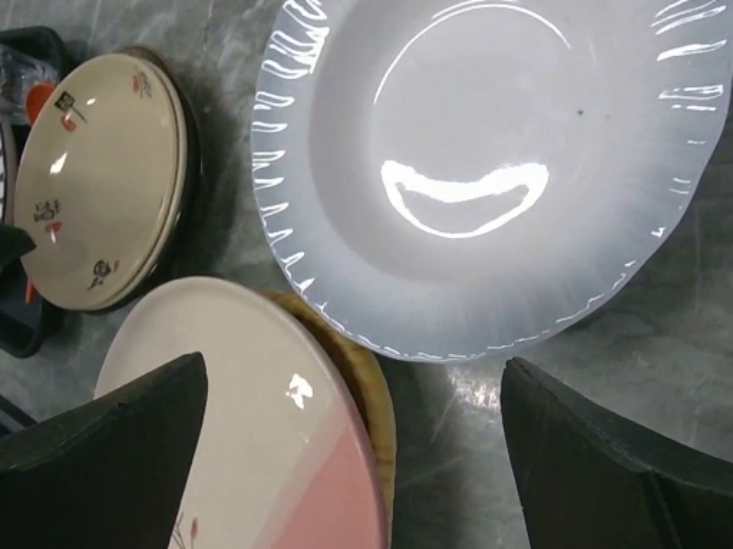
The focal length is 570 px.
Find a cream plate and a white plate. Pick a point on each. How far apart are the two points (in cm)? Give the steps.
Cream plate: at (102, 152), depth ~ 35.1 cm
White plate: at (484, 134), depth ~ 21.6 cm
Difference in the image plane ~ 21.3 cm
Depth difference = 35.1 - 21.6 = 13.5 cm
Total distance = sqrt(difference in the image plane**2 + depth difference**2) = sqrt(21.3**2 + 13.5**2) = 25.2 cm
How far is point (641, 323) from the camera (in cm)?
19.4
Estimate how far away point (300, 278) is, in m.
0.235
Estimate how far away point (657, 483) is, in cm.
7.0
